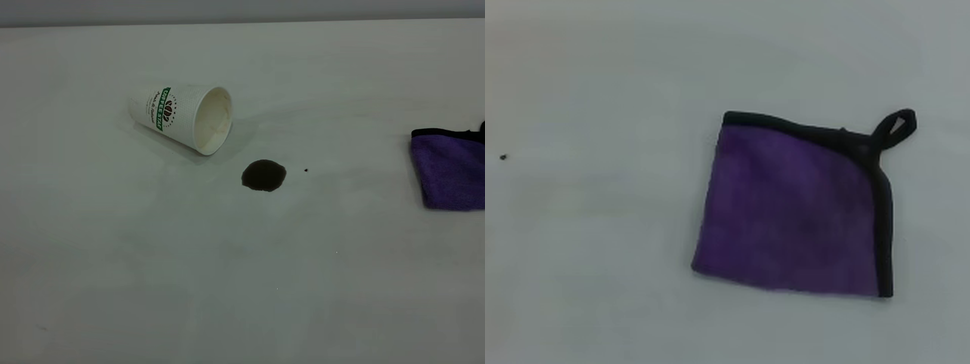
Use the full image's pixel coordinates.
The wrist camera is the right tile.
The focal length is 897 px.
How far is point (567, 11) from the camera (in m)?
0.637
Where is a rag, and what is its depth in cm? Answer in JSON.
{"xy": [794, 203], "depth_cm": 55.0}
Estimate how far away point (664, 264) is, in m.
0.536
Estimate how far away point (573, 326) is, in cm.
51.5
